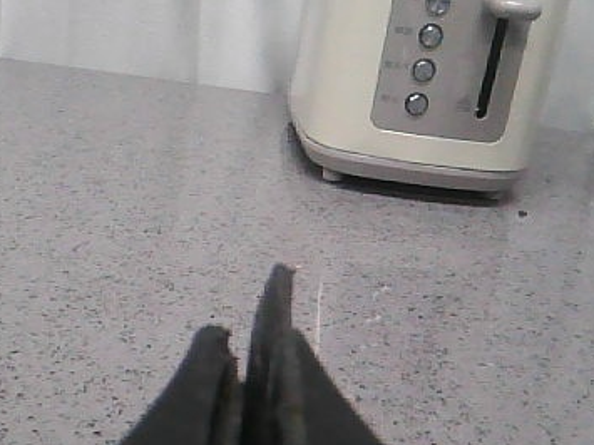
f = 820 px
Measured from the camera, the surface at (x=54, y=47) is 73.5 cm away.
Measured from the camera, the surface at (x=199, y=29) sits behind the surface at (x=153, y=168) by 22.6 cm.
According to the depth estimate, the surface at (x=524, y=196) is 56.8 cm from the camera.
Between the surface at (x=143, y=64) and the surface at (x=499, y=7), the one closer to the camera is the surface at (x=499, y=7).
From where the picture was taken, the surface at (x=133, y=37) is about 73.7 cm away.
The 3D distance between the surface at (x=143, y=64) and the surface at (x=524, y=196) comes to 36.7 cm.
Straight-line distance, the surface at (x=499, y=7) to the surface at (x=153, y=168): 22.5 cm.
